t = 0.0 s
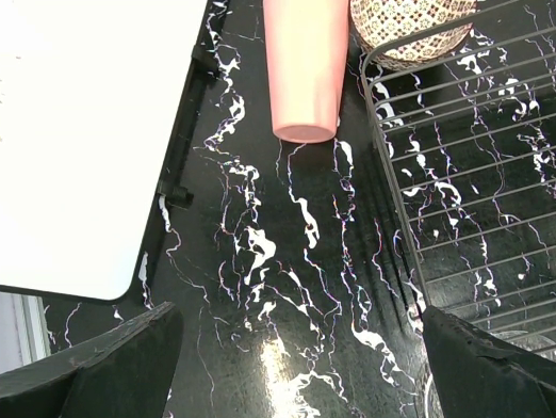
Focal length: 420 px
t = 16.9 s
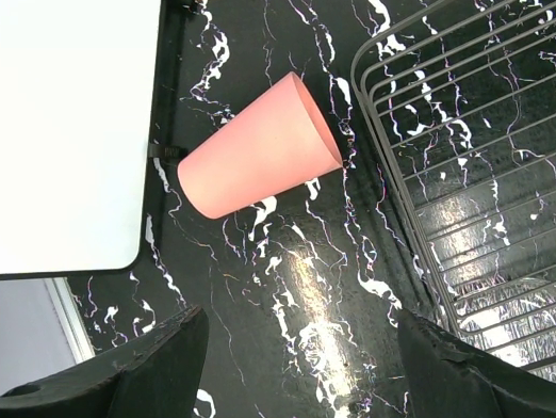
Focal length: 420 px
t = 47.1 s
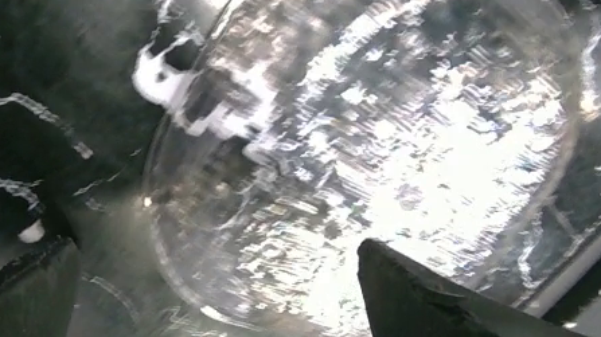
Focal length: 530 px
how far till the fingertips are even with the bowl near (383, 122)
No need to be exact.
About 0.04 m.
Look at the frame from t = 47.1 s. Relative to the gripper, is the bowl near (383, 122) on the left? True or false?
False.
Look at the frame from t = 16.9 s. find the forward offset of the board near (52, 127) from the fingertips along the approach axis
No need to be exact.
About 0.21 m.
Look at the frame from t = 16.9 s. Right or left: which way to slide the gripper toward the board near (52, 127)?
Left.
